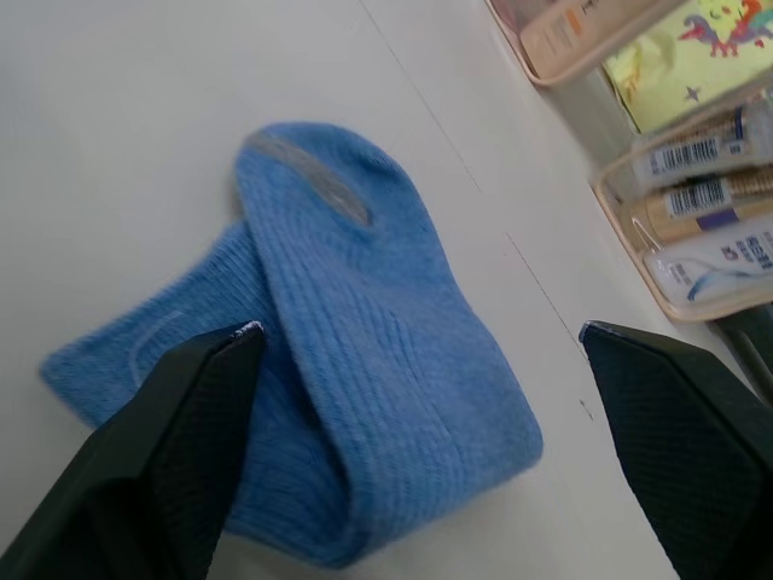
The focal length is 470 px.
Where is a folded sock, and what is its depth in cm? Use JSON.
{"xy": [362, 398], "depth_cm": 8.5}
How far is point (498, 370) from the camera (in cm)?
13.7
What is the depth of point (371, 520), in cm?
7.4
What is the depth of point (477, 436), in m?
0.107
